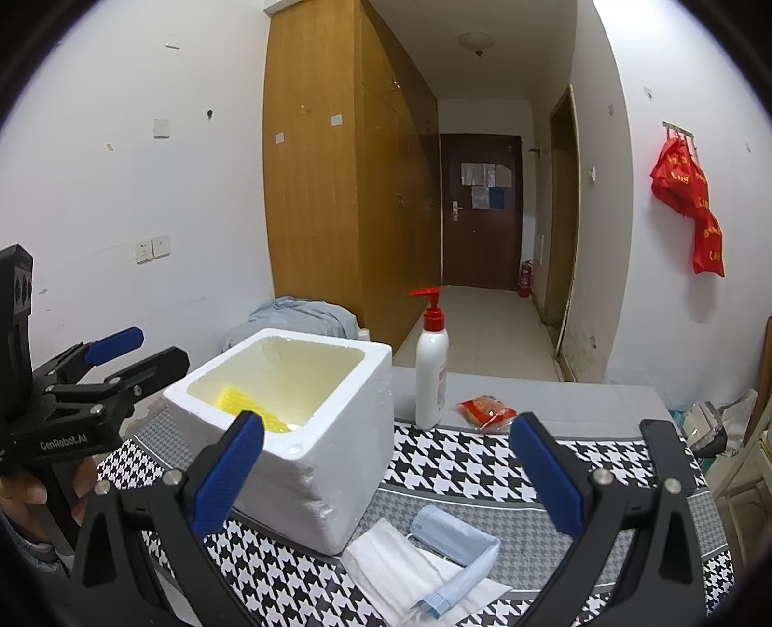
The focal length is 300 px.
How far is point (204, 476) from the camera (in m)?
0.066
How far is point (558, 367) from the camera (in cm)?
189.4
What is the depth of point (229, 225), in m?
1.289
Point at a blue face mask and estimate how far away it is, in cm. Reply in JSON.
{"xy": [470, 547], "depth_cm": 21.1}
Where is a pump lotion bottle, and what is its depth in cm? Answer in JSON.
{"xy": [433, 342], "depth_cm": 37.0}
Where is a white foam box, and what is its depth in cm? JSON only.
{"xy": [314, 477], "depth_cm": 18.1}
